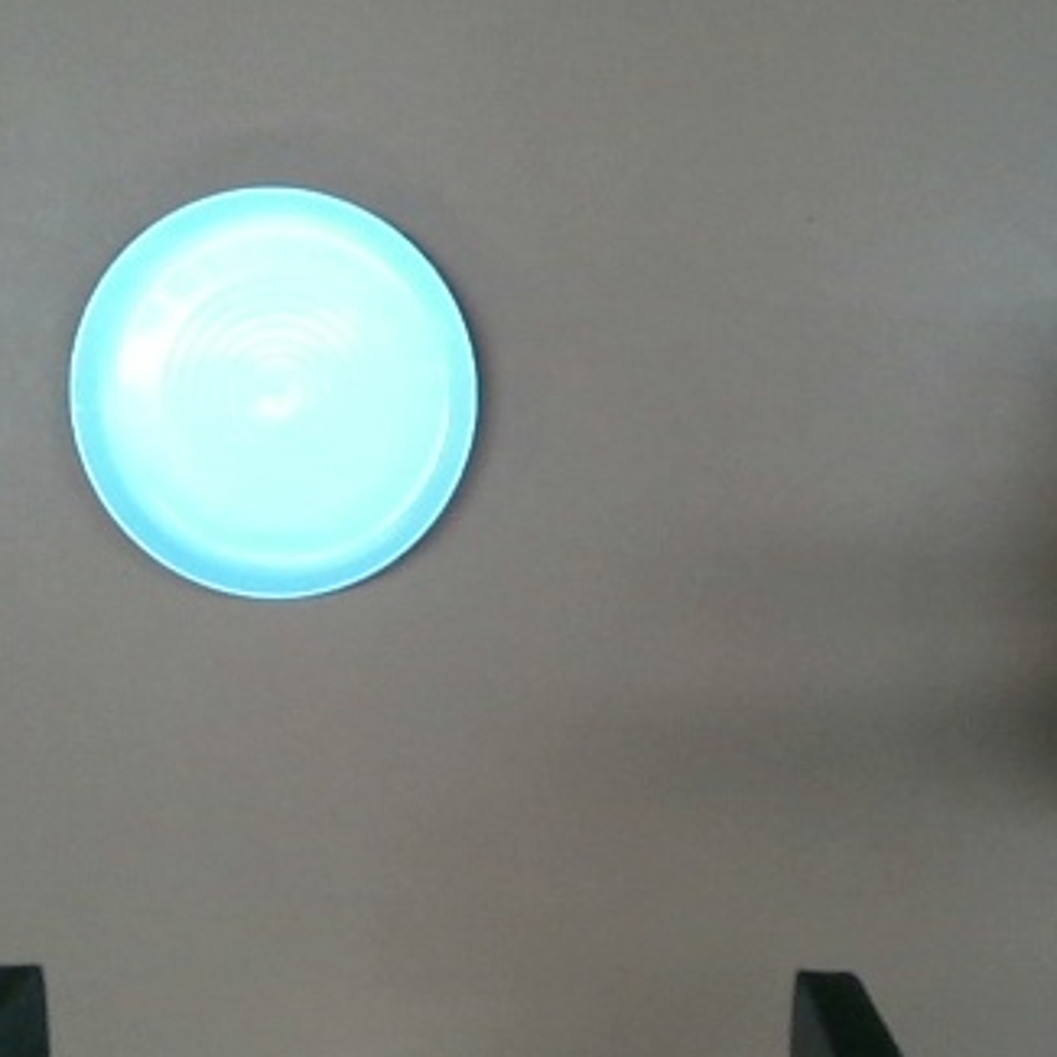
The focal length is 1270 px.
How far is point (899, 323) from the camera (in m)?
0.59
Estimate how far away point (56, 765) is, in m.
0.61
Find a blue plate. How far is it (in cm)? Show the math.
Position in the image: (274, 388)
Edges: (274, 190), (274, 596)
Size in pixels = 596 − 190 = 406 px
Real size ≈ 18.5 cm
Distance from the camera = focal length × real size / size in pixels = 1270 × 18.5 / 406 = 57.9 cm
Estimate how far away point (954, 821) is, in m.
0.61
